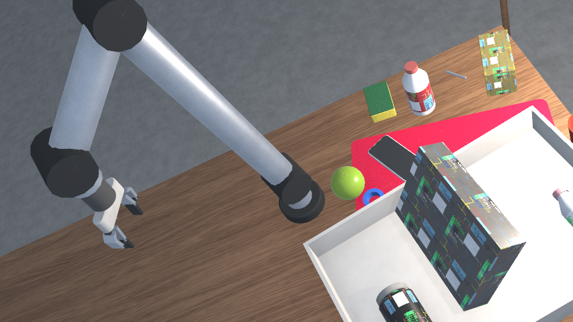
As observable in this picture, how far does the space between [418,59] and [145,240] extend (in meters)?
1.749

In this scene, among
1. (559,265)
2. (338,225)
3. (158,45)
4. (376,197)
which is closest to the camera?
(158,45)

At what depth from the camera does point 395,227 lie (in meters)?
1.386

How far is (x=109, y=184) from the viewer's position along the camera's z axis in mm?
1118

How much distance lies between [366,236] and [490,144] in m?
0.351

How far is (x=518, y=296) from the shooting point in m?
1.205

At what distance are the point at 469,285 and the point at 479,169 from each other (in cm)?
32.6

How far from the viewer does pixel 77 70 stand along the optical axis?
0.943m

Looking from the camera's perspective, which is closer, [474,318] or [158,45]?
[158,45]

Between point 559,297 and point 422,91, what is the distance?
0.556m

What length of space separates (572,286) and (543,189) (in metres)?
0.224

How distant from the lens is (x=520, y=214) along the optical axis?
129.4 cm

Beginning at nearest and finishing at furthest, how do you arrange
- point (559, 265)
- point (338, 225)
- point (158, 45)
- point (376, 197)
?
point (158, 45), point (559, 265), point (338, 225), point (376, 197)

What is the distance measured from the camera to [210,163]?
1706 mm

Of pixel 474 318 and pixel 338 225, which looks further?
pixel 338 225

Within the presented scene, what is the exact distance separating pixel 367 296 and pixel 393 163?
0.338 metres

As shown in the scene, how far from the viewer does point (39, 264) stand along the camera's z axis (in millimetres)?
1735

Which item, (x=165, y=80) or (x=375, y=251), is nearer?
(x=165, y=80)

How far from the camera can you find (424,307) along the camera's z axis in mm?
1261

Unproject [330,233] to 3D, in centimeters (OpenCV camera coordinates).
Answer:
(10.1, 16.5, 136.7)

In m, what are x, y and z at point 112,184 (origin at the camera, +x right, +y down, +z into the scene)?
(-0.331, 0.044, 1.146)

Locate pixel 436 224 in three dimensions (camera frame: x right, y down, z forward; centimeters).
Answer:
(30.6, 13.0, 123.1)

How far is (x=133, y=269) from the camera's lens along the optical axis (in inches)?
63.09
